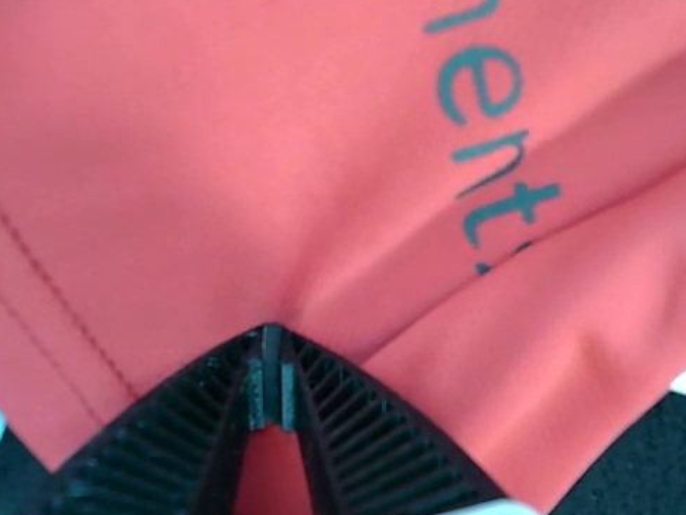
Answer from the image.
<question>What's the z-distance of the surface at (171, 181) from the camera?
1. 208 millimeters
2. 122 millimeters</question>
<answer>2</answer>
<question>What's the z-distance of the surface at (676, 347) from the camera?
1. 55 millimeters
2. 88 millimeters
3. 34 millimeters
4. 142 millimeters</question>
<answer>4</answer>
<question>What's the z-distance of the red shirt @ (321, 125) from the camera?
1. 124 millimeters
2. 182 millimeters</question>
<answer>1</answer>
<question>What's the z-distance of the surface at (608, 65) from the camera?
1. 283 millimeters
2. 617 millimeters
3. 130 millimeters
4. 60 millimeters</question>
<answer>3</answer>
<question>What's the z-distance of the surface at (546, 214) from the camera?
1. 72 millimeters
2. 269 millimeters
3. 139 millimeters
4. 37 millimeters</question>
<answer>3</answer>
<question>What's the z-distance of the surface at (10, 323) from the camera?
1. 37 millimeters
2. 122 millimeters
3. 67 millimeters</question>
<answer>2</answer>
